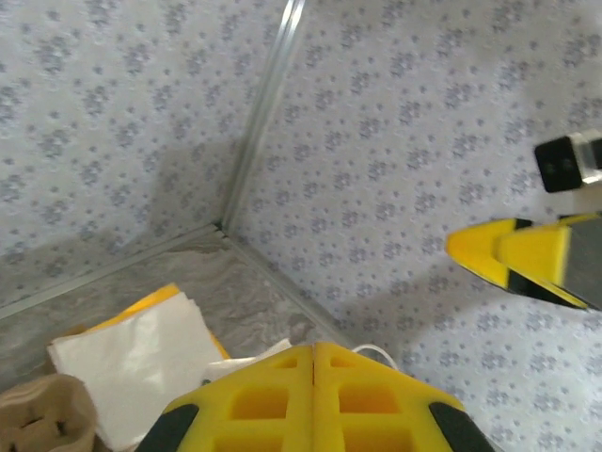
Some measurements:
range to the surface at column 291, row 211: 913 mm
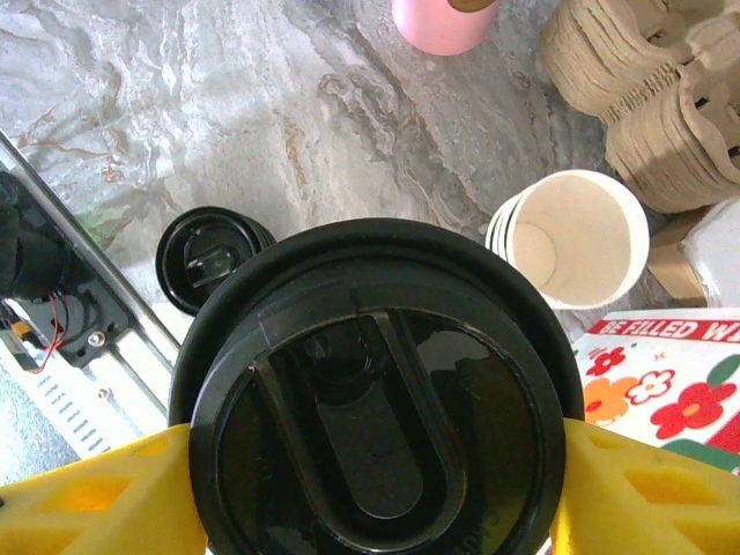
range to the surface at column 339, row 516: 83 mm
